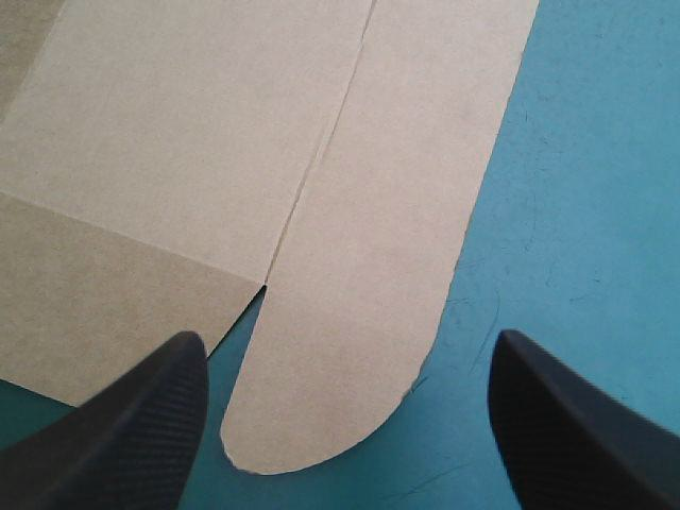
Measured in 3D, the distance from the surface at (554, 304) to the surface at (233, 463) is 19.7 cm.
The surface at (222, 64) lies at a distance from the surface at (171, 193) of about 9.1 cm.
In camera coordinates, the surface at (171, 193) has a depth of 31.6 cm.
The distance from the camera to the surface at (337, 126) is 32.7 cm.
